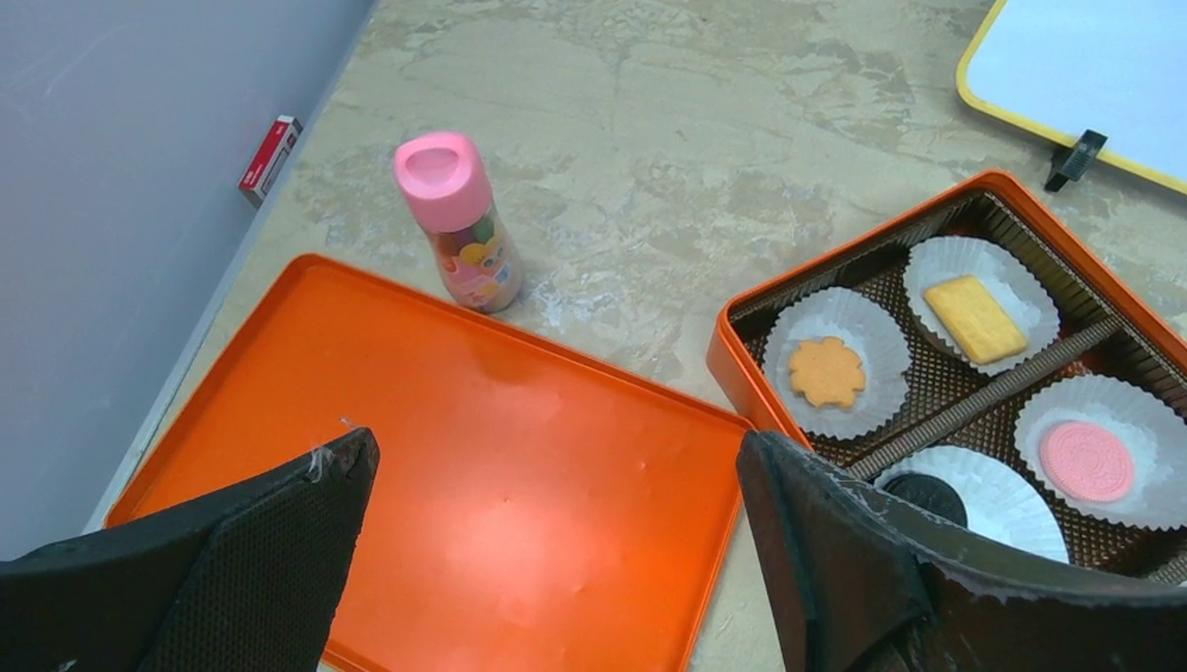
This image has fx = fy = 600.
Within the camera frame, is the pink-capped bottle situated up or down from the orange lid?
Answer: up
Does the orange cookie span more than 72 millimetres in width? Write 1 for yes and 0 for no.
Answer: 0
one word, left or right: which side of the orange lid is the orange cookie on in the picture?
Answer: right
To be placed on the orange cookie, does the orange lid have to go down or up in the frame?
Answer: up
Is the pink-capped bottle narrow enough for gripper fingers that max out at 20 millimetres? Write 1 for yes and 0 for no.
Answer: 0
Seen from the wrist camera, is moving the pink-capped bottle toward the orange cookie a move to the right or to the left?
Answer: right
